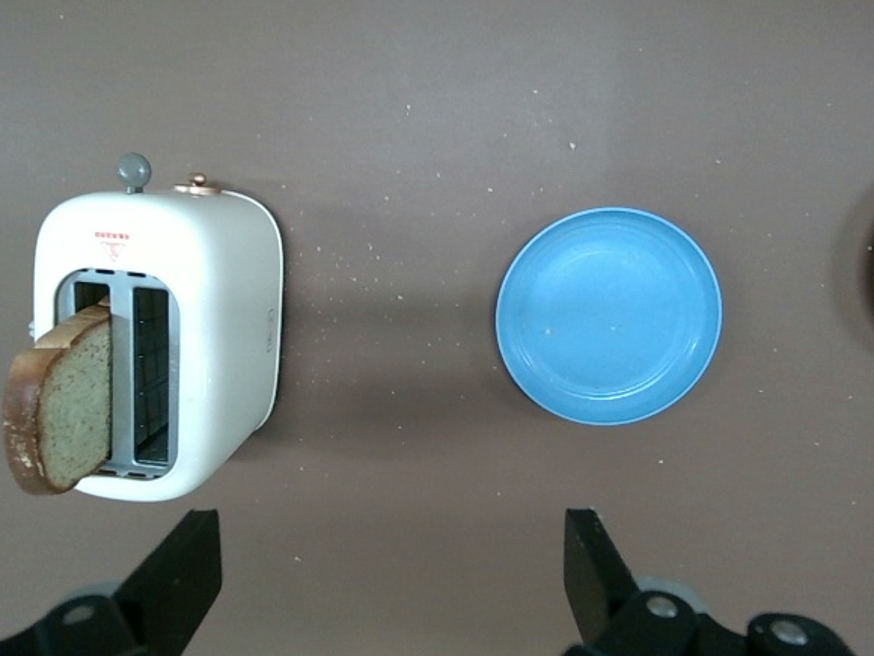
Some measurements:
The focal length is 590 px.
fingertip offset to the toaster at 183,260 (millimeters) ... 155 left, then 69 up, then 230 forward
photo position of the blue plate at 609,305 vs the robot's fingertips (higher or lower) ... higher
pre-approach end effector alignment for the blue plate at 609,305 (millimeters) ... 172 right, then 25 up
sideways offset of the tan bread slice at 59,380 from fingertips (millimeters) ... 214 left
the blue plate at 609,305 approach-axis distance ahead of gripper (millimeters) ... 373
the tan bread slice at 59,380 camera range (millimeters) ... 349
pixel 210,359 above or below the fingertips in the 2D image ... above
